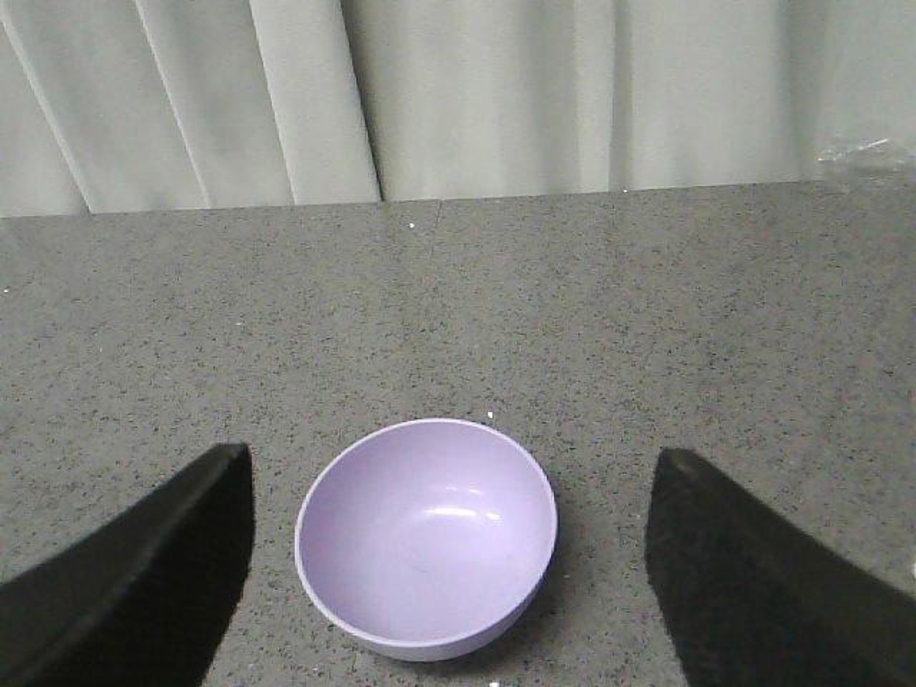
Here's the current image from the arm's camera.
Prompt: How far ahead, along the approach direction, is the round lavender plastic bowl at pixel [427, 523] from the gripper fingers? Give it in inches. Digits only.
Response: 9.5

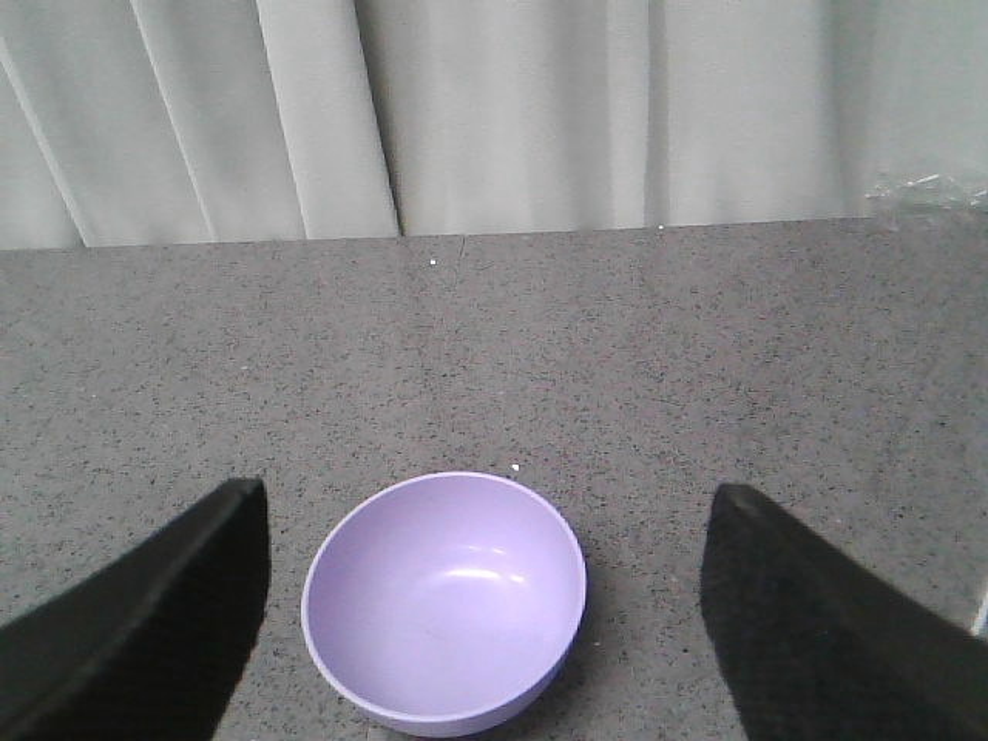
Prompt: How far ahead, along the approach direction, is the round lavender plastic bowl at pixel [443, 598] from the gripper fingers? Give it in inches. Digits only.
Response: 9.0

